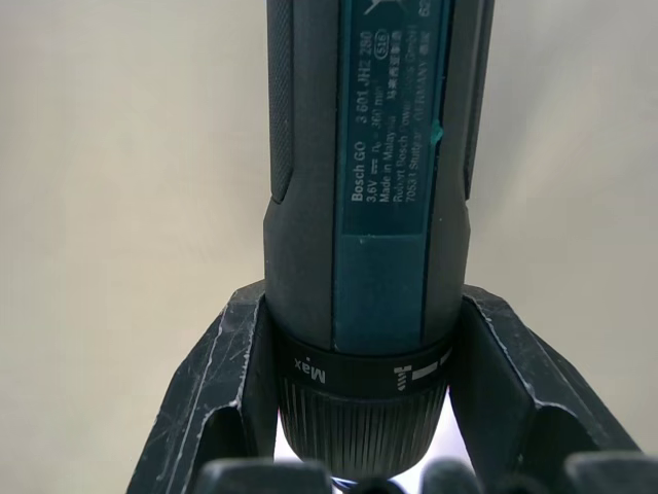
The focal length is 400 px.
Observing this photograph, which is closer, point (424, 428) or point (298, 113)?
point (298, 113)

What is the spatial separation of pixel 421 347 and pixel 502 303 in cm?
2.0

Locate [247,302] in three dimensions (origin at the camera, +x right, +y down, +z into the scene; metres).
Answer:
(-0.016, 0.011, 0.078)

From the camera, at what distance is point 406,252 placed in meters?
0.063

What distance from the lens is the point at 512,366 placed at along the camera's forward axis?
62mm

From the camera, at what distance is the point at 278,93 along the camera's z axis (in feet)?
0.213

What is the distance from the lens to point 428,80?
0.058 m

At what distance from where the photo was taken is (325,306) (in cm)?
6.6

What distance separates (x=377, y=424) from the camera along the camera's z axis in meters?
0.075

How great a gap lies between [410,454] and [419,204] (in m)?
0.055

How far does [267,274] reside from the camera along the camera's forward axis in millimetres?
75

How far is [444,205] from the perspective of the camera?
6.4 cm

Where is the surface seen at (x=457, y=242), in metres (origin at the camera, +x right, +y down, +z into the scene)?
(0.021, 0.000, 0.068)

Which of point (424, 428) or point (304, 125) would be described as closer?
point (304, 125)

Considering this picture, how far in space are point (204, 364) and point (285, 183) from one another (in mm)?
32

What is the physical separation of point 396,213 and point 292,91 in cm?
2.4

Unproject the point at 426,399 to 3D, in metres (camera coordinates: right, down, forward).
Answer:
(0.018, 0.030, 0.077)

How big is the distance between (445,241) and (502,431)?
0.032 m

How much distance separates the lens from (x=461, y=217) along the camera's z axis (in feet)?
0.219
